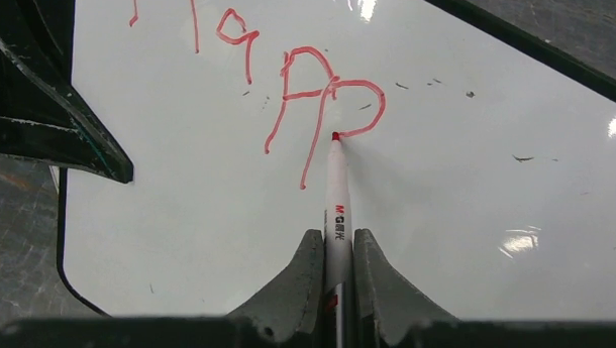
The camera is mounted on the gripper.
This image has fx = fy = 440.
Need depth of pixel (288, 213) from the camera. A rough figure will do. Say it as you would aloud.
nine inches
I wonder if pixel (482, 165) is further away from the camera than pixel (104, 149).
no
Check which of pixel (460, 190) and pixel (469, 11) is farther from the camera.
pixel (460, 190)
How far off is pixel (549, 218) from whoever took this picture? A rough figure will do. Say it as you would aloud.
six inches
